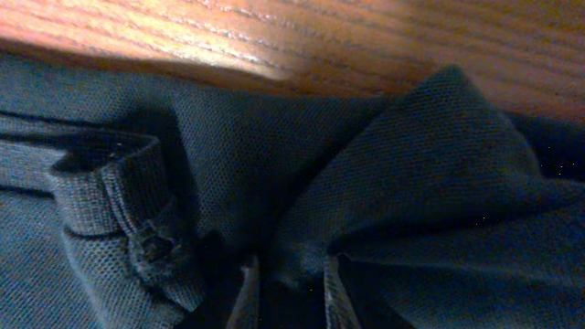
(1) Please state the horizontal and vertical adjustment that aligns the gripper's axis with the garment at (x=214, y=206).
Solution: Left by 2.0 cm, then up by 2.7 cm.
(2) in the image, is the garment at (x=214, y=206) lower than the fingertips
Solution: No.
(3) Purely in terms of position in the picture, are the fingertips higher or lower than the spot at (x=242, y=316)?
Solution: Higher.
